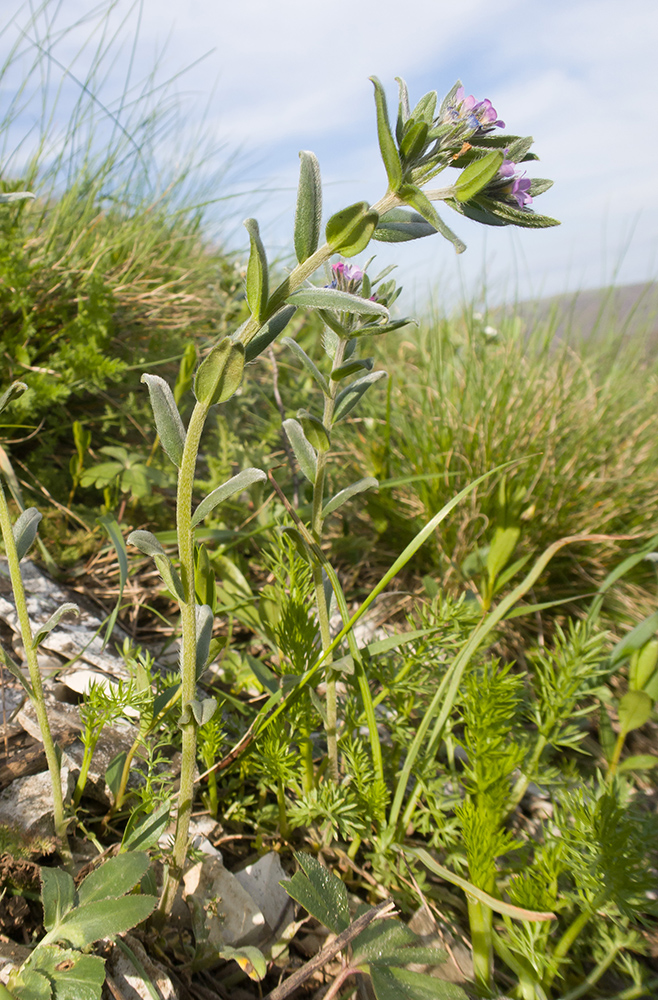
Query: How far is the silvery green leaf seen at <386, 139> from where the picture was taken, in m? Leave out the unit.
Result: 0.195
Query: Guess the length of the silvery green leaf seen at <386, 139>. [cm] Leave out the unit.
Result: 2.7
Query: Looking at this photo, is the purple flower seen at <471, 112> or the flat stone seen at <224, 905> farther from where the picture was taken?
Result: flat stone
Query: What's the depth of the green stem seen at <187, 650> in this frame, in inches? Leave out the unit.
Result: 8.3
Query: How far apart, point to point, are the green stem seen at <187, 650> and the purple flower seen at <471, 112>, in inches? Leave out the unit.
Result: 5.9
